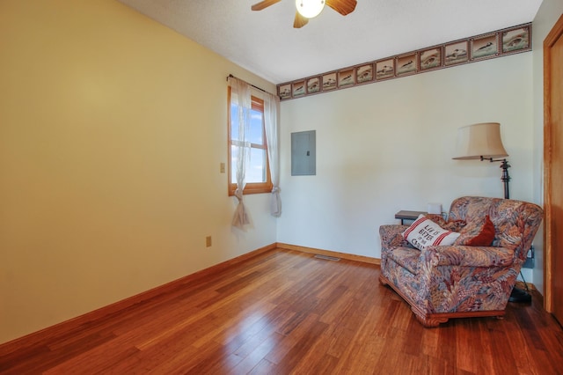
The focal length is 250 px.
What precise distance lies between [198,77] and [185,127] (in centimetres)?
61

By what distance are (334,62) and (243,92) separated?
124 cm

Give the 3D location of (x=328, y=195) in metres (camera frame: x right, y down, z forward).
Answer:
(0.68, 0.12, 3.67)

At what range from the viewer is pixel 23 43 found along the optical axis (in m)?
1.67

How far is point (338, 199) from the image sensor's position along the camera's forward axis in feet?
11.8

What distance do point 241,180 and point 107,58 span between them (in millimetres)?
1775

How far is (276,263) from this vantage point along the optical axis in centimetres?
332

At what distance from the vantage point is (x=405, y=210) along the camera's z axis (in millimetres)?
3068

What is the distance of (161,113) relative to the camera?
2469mm

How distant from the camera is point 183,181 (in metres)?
2.67

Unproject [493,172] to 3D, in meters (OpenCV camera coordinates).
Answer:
(2.20, -0.15, 2.63)

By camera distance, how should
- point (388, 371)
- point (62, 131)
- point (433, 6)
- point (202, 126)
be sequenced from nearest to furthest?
1. point (388, 371)
2. point (62, 131)
3. point (433, 6)
4. point (202, 126)

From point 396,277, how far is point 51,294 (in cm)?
270

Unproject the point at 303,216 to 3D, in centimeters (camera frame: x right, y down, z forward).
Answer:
(33, 45, 391)

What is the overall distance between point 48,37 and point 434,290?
3255mm

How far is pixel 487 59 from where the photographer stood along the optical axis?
8.69 feet

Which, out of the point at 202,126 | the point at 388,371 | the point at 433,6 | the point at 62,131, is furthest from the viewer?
the point at 202,126

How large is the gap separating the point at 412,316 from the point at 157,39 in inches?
130

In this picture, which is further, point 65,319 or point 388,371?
point 65,319

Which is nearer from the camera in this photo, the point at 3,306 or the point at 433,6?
the point at 3,306

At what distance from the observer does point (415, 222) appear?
2438mm

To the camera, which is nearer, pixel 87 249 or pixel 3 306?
pixel 3 306

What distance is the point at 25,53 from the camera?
66.4 inches
